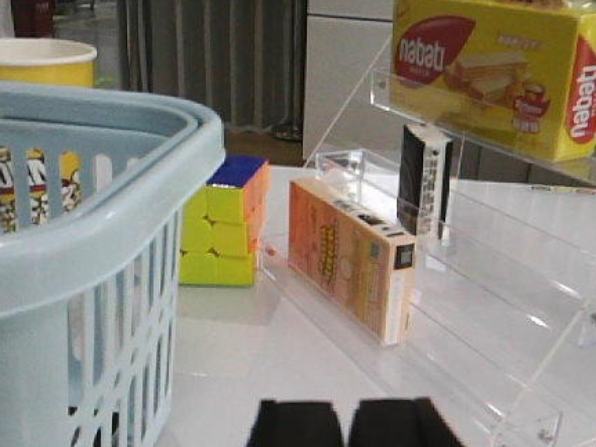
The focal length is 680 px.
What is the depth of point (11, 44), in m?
0.589
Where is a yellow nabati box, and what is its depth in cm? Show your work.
Position in the image: (508, 74)
Opposite edges: (492, 140), (507, 2)
Span in pixels = √((507 − 492)² + (140 − 2)²) = 139 px
Real span ≈ 9.2 cm
Depth = focal length × real span ÷ span in pixels = 680 × 9.2 ÷ 139 = 45.0 cm
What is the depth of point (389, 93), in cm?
58.4
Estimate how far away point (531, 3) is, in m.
0.479
